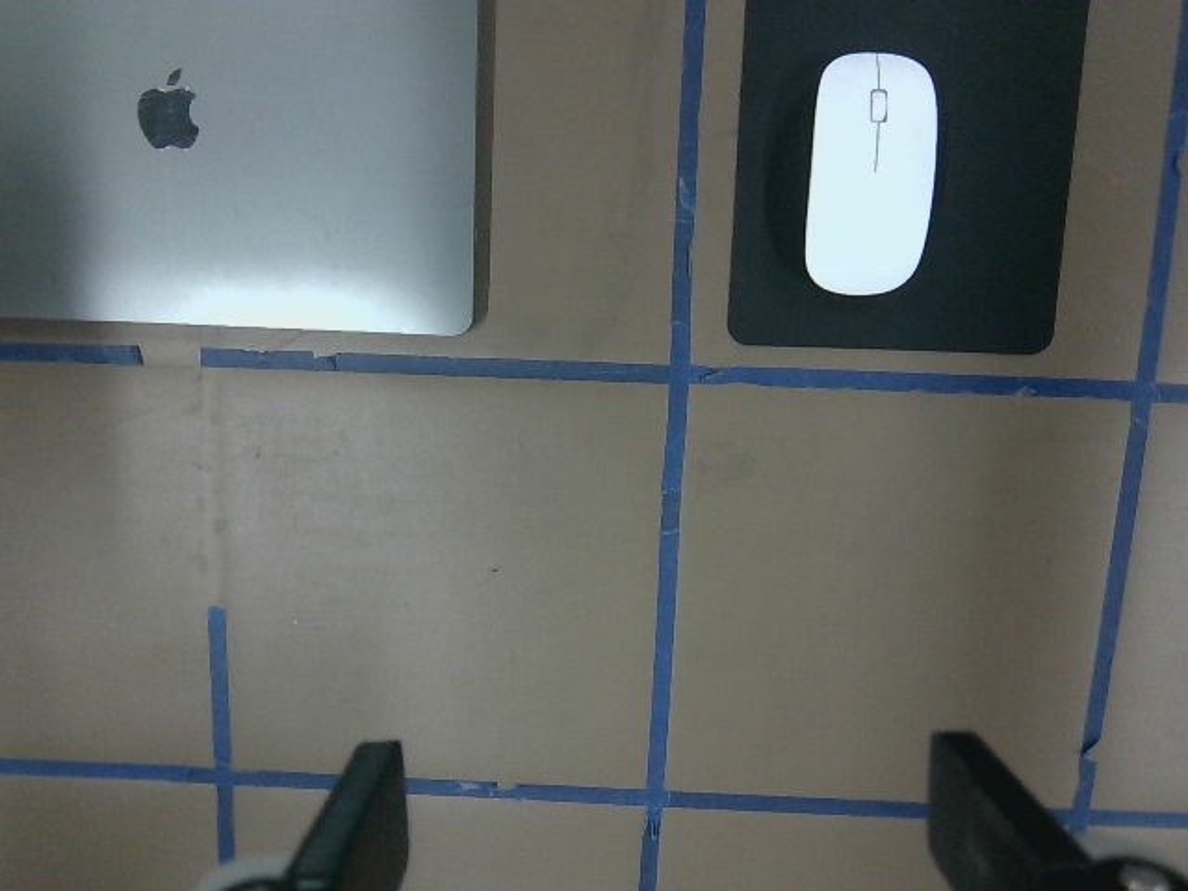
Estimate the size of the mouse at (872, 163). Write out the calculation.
True size ≈ 11.3 cm
Edges: (862, 295), (882, 53)
Apparent size = √((882 - 862)² + (295 - 53)²) = 243 px
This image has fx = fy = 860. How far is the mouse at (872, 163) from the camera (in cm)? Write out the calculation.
Depth = focal length · true size / apparent size = 860 · 11.3 / 243 = 40.0 cm
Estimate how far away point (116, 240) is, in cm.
43.6
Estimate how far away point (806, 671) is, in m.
0.470
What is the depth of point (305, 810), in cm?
49.1
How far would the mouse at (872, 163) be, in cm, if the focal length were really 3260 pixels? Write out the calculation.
Depth = focal length · true size / apparent size = 3260 · 11.3 / 243 = 151.6 cm
